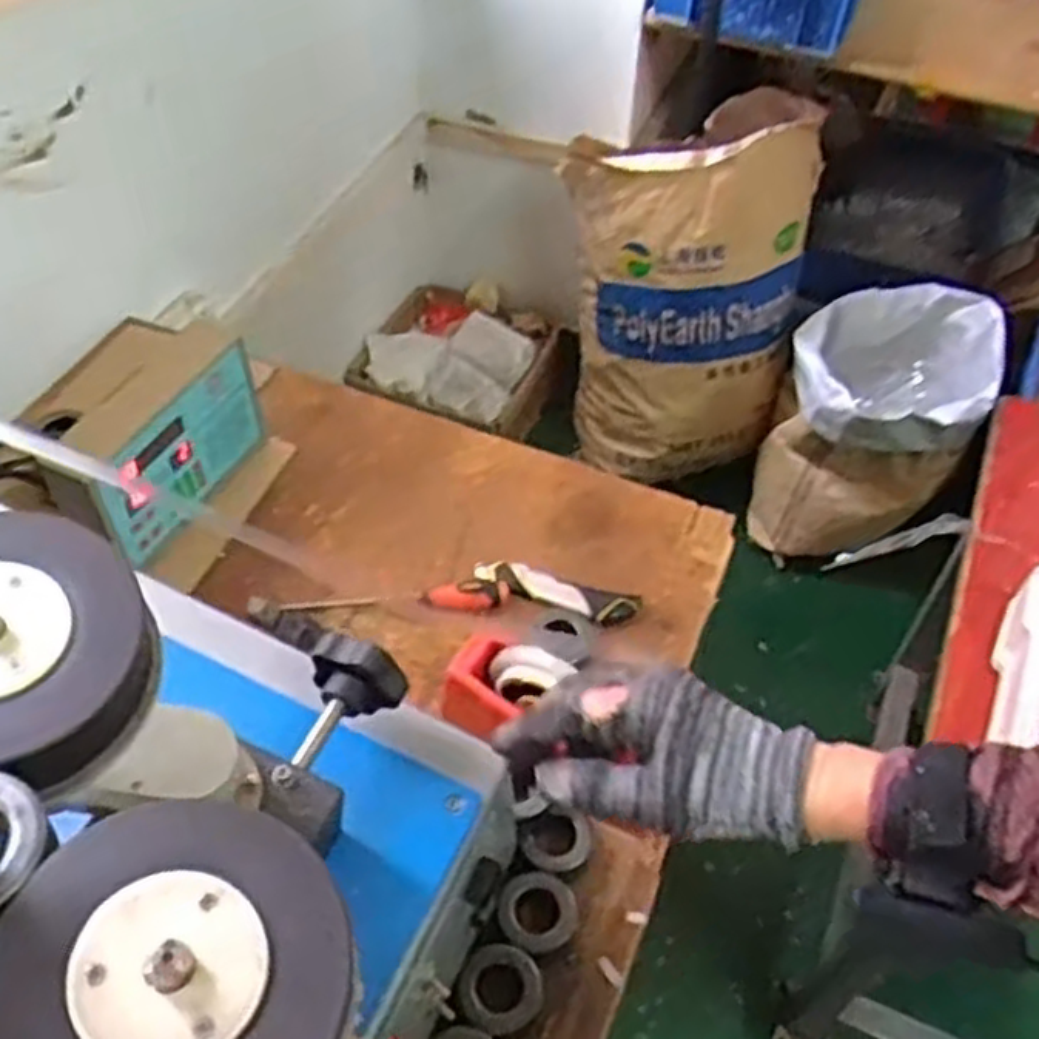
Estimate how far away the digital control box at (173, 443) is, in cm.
102.2
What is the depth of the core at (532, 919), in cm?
80.0
